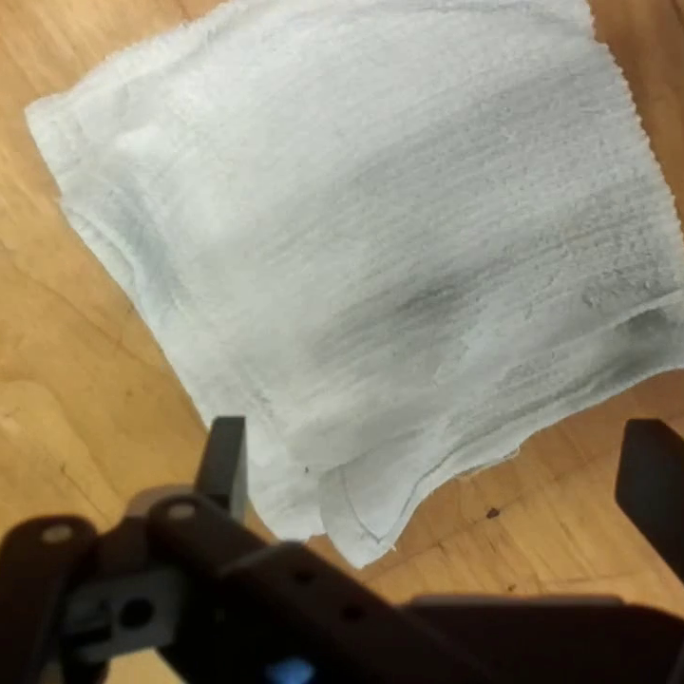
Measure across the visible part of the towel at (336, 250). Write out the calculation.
Physical span ≈ 19.0 cm
Endpoints: (165, 354), (623, 79)
Span in the image = sqrt((623 - 165)^2 + (354 - 79)^2) = 534 px
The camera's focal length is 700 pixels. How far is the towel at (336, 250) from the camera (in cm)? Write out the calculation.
Distance from the camera = focal length * physical span / span in the image = 700 * 19.0 / 534 = 24.9 cm
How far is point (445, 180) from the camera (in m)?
0.24
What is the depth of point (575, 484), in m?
0.31
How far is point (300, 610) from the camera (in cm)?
8.4
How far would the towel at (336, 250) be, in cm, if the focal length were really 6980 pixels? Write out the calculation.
Distance from the camera = focal length * physical span / span in the image = 6980 * 19.0 / 534 = 248.4 cm
